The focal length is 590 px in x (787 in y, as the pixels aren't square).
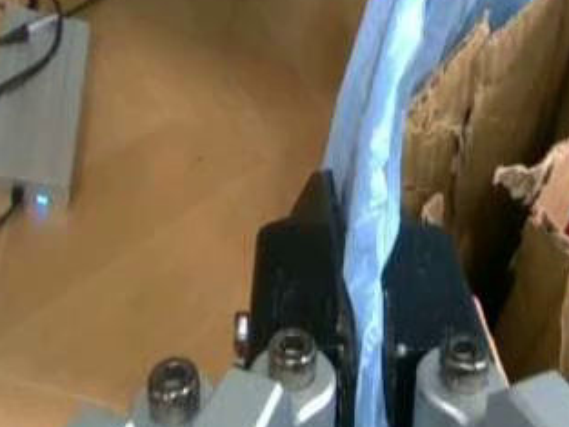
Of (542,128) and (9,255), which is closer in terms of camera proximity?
(542,128)

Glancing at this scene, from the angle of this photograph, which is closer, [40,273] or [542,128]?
[542,128]

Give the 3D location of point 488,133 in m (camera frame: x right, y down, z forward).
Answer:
(0.048, -0.014, 0.138)

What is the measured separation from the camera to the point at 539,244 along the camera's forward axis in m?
0.124

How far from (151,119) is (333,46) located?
1.393ft

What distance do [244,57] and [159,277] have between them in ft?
1.317

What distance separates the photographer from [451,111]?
132 mm

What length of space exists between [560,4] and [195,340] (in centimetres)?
81.7

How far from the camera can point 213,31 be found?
116.2cm

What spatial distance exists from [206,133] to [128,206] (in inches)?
7.15

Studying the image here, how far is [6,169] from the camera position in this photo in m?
0.877

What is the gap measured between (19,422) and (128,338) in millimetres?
165

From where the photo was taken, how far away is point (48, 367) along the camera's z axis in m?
0.824

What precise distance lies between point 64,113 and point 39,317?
0.820ft

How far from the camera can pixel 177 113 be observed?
105.9 cm

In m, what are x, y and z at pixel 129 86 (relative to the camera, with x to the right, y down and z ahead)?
(-0.273, -0.168, 1.049)

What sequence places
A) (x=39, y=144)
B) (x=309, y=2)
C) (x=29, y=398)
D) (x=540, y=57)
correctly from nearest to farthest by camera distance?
(x=540, y=57) < (x=29, y=398) < (x=39, y=144) < (x=309, y=2)

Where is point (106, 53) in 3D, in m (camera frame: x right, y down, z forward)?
(-0.318, -0.214, 1.062)

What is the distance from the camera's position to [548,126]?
14.2cm

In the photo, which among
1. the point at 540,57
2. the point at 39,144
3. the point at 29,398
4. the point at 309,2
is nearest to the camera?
the point at 540,57

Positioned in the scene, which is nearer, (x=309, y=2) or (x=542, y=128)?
(x=542, y=128)

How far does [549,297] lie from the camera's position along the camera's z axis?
12.1 centimetres

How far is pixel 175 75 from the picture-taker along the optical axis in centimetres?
109.1
